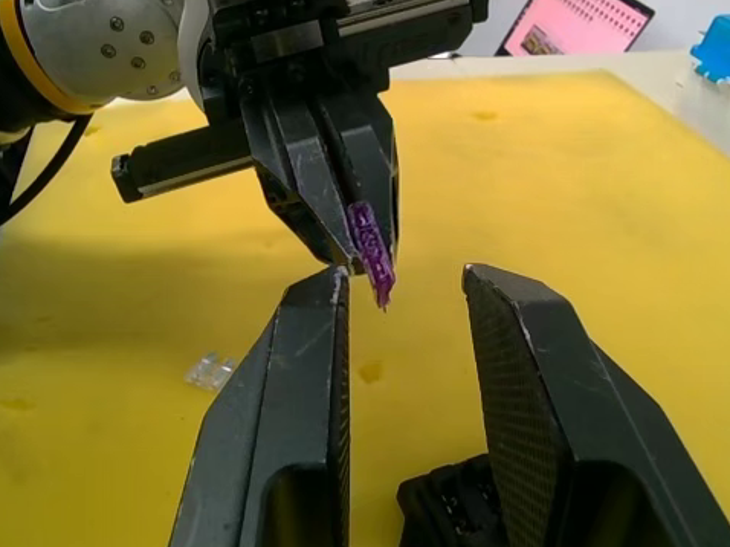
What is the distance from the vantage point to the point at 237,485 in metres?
0.06

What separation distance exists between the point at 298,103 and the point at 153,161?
0.05 metres

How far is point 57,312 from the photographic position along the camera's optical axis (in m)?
0.29

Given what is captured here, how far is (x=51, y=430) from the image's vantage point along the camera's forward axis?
9.69 inches

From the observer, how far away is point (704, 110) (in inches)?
21.00

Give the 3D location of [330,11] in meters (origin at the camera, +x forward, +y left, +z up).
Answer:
(0.156, 0.009, 0.070)

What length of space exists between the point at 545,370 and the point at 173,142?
0.14m

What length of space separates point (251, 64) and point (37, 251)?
22.5 centimetres

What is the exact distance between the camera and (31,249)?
1.064 ft

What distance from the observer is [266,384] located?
71 mm

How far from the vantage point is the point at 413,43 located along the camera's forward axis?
0.17 m

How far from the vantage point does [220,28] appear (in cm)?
15.4

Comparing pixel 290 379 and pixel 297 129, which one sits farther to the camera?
pixel 297 129

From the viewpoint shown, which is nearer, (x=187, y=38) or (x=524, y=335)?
(x=524, y=335)

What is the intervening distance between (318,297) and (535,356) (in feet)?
0.10

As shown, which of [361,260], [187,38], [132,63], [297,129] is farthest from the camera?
[132,63]

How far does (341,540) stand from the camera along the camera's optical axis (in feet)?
0.22

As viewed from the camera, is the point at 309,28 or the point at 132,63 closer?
the point at 309,28

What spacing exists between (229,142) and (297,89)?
28 mm

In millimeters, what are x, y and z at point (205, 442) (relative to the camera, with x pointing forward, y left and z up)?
(66, 17, -18)

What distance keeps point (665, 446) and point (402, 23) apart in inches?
5.16

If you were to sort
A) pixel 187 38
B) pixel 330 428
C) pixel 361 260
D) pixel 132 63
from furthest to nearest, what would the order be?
pixel 132 63
pixel 187 38
pixel 361 260
pixel 330 428

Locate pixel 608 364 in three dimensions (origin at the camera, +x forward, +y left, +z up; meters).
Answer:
(0.072, -0.029, -0.011)
